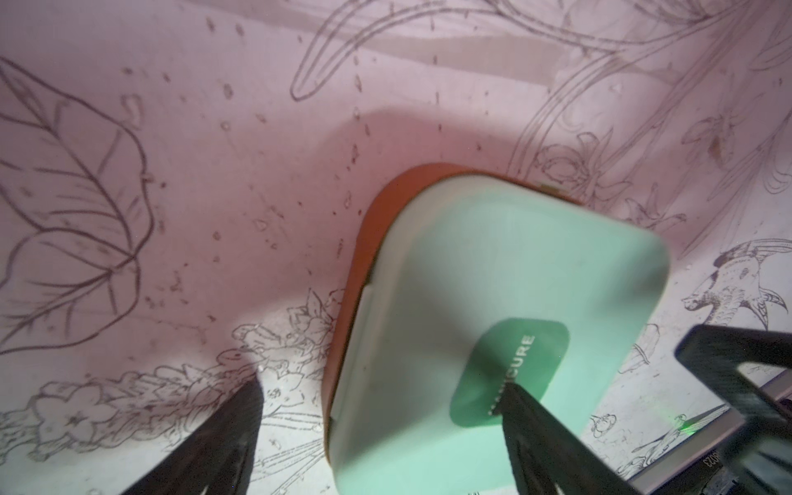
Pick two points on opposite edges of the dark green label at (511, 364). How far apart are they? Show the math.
Actual size ≈ 4.0 cm
Endpoints: (480, 426), (535, 319)
Size in the image = √((535 - 480)² + (426 - 319)²) = 120 px
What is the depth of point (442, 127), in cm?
8.4
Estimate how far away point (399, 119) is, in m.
0.080
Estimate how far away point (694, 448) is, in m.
0.243
